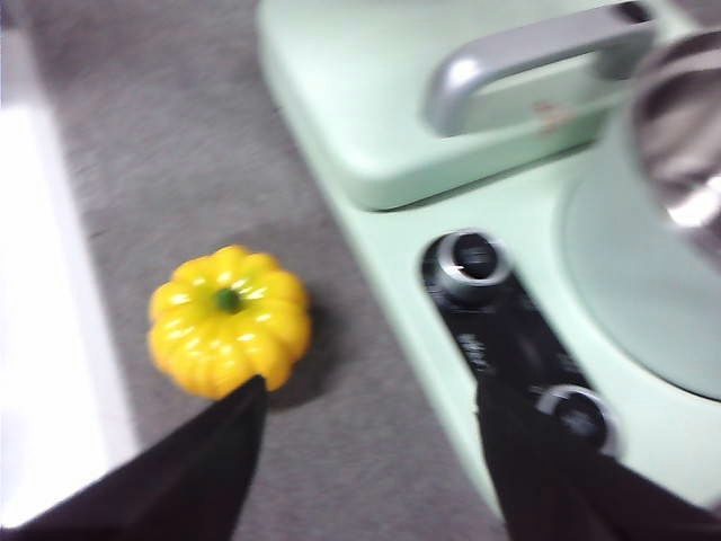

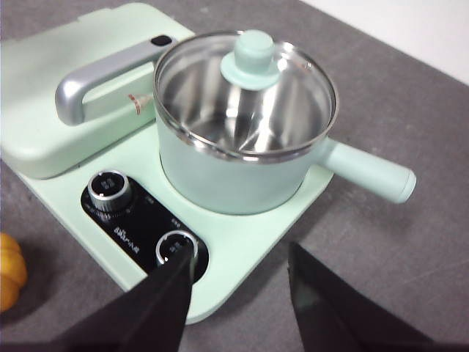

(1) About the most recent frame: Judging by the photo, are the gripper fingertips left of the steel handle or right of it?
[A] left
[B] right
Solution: B
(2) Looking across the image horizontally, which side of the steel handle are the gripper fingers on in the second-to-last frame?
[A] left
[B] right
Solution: A
